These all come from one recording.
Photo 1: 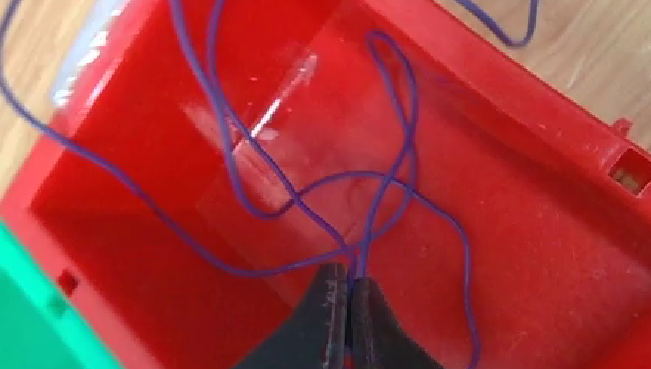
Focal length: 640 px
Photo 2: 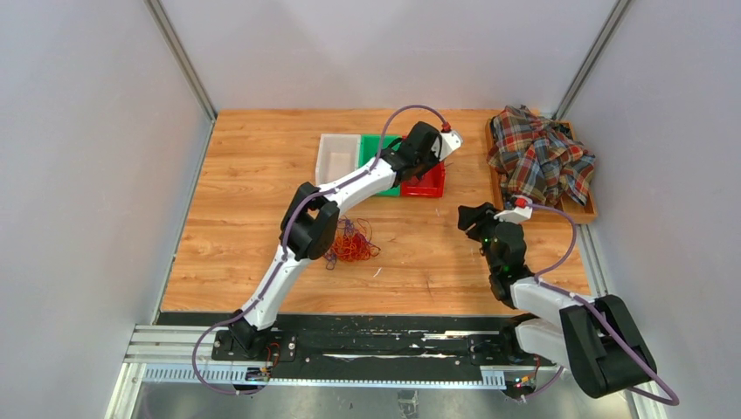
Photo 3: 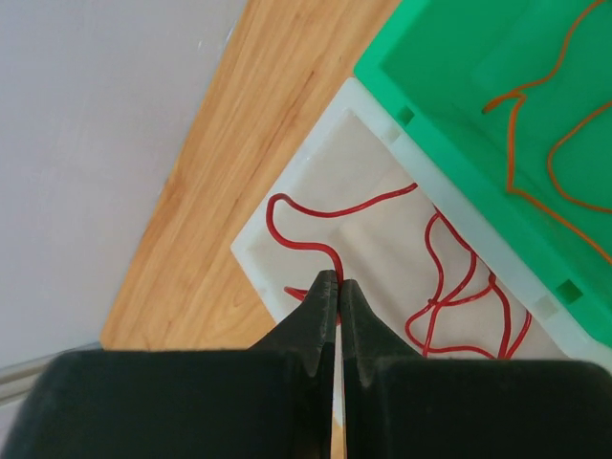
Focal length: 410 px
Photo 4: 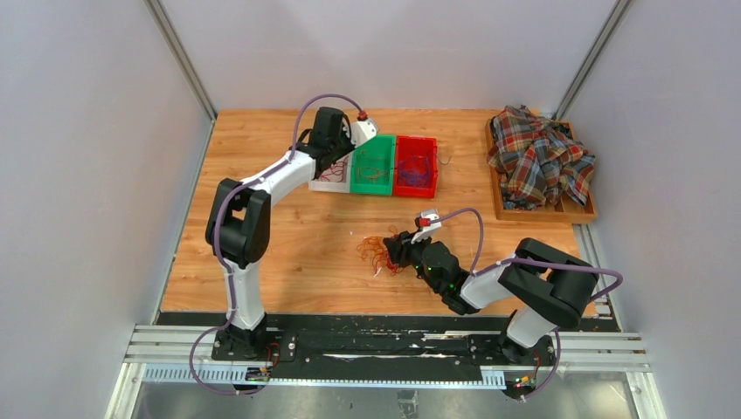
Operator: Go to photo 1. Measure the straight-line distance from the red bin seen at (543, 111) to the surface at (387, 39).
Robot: approx. 101mm
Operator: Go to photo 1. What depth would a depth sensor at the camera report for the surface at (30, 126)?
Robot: approx. 292mm
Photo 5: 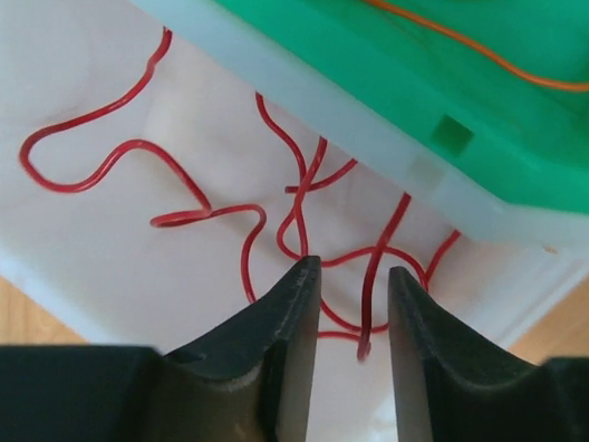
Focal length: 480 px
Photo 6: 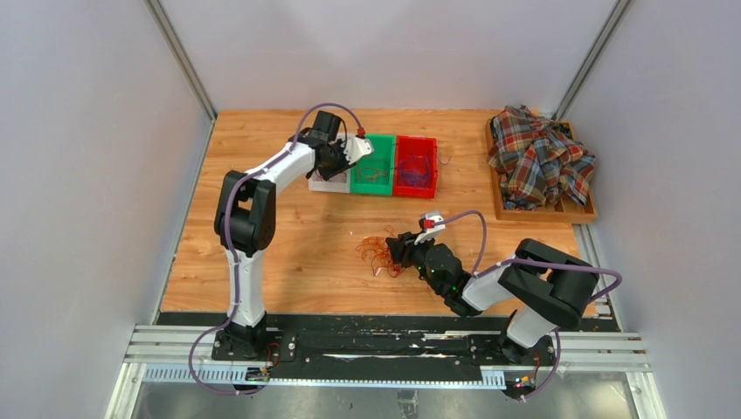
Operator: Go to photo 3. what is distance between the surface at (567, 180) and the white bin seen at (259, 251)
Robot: approx. 164mm
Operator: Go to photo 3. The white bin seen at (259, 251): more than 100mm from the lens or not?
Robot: yep
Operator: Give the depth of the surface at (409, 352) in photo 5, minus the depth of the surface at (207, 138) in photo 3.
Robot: -295mm
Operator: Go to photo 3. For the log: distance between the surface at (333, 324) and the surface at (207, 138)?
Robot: approx. 312mm
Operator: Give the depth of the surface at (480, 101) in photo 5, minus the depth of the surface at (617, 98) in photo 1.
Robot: -101mm
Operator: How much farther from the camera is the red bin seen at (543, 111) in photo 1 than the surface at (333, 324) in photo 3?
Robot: 26mm
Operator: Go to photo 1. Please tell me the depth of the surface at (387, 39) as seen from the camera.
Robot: approx. 218mm
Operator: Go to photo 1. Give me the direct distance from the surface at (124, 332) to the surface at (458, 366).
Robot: approx. 106mm
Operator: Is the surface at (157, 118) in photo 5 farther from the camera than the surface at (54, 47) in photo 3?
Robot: nope
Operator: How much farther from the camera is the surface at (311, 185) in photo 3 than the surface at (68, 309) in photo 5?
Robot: 53mm
